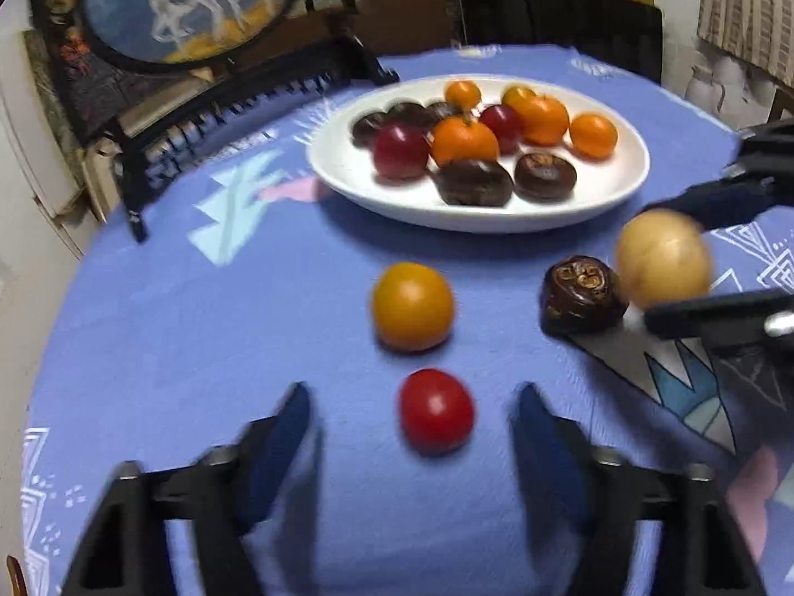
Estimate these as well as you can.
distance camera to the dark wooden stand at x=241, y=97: 33.0 cm
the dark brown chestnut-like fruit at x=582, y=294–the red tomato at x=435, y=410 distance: 8.1 cm
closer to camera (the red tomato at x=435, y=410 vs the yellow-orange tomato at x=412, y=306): The red tomato
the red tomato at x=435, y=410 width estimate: 2.7 cm
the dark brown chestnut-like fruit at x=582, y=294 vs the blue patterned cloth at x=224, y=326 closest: The dark brown chestnut-like fruit
